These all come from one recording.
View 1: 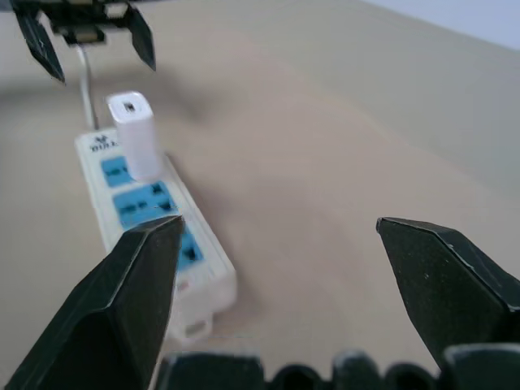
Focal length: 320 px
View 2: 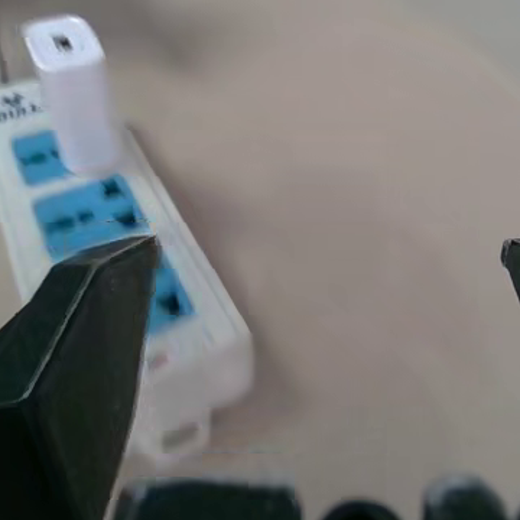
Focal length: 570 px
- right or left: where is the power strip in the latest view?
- Left
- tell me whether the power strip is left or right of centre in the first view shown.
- Left
